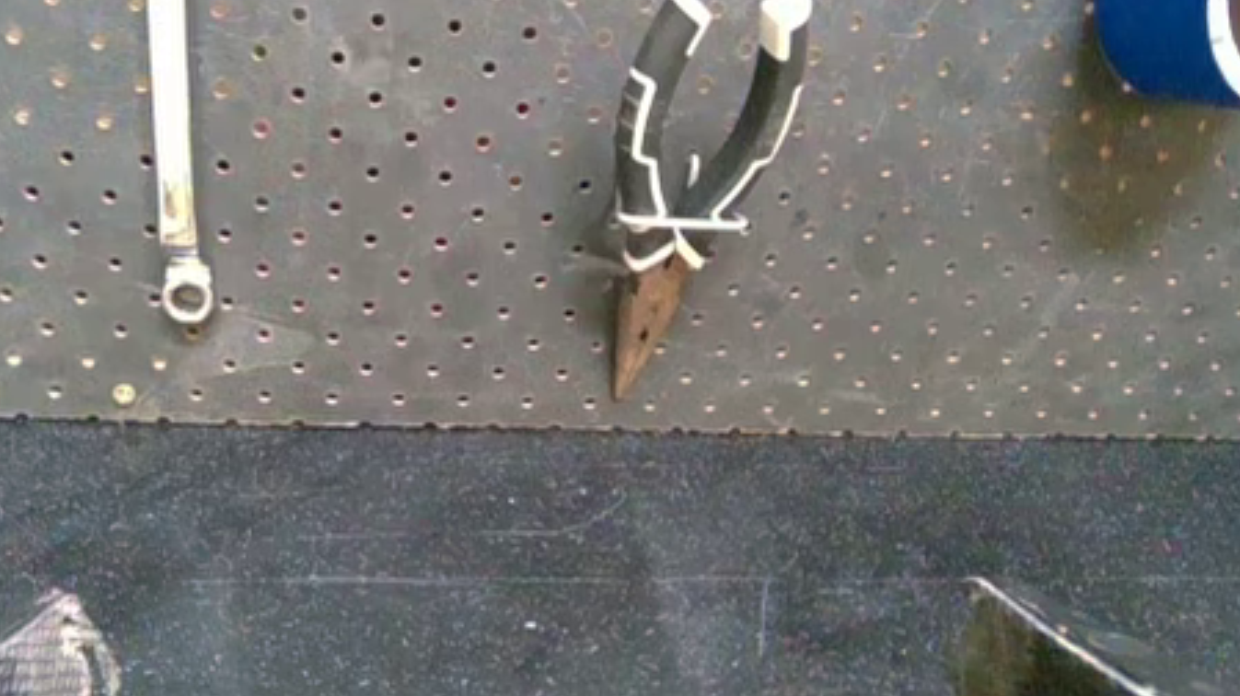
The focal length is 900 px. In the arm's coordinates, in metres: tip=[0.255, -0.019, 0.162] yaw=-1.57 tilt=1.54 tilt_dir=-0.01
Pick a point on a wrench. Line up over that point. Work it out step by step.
Wrench: at (191, 299)
Where the gripper would land: below the image
Offset right in the image: about -0.121 m
Offset up in the image: about 0.228 m
Image right, in the arm's axes = (cos(yaw), sin(yaw)) = (cos(-1.57), sin(-1.57)) = (0.001, -1.000)
Image up, in the arm's axes = (-sin(yaw), cos(yaw)) = (1.000, 0.001)
Move = offset right * image right + offset up * image up = -0.121 * (0.001, -1.000) + 0.228 * (1.000, 0.001) = (0.228, 0.121) m
Target = tip + move = (0.255, -0.019) + (0.228, 0.121) = (0.483, 0.102) m
Distance to move = sqrt(0.228^2 + 0.121^2) = 0.258 m
Lined up before moving (within 0.02 m)? 0.258 >= 0.02, so no
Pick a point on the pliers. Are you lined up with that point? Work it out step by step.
Pliers: at (675, 227)
Where the gripper would land: below the image
Offset right in the image: about 0.052 m
Offset up in the image: about 0.222 m
Image right, in the arm's axes = (cos(yaw), sin(yaw)) = (cos(-1.57), sin(-1.57)) = (0.001, -1.000)
Image up, in the arm's axes = (-sin(yaw), cos(yaw)) = (1.000, 0.001)
Move = offset right * image right + offset up * image up = 0.052 * (0.001, -1.000) + 0.222 * (1.000, 0.001) = (0.222, -0.052) m
Target = tip + move = (0.255, -0.019) + (0.222, -0.052) = (0.477, -0.071) m
Distance to move = sqrt(0.222^2 + (-0.052)^2) = 0.228 m
Lined up (within 0.02 m)? 0.228 >= 0.02, so no
